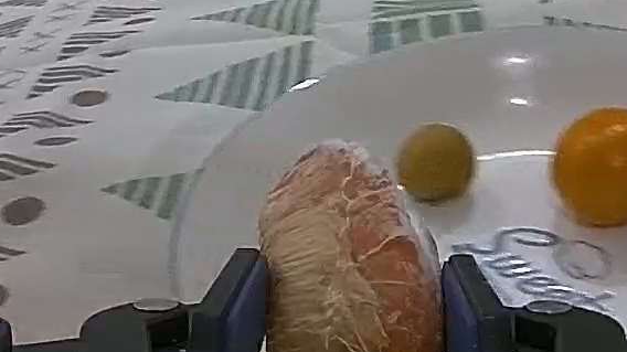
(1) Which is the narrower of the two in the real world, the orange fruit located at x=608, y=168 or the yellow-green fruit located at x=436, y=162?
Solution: The yellow-green fruit.
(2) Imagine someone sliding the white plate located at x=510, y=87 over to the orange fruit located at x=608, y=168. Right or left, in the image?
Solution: Right.
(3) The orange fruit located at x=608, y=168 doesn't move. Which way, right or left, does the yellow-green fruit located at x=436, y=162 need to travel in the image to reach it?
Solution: Right.
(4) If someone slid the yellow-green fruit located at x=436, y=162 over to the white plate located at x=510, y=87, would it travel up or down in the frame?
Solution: Up.
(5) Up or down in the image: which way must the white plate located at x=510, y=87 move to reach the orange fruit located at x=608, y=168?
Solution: Down.
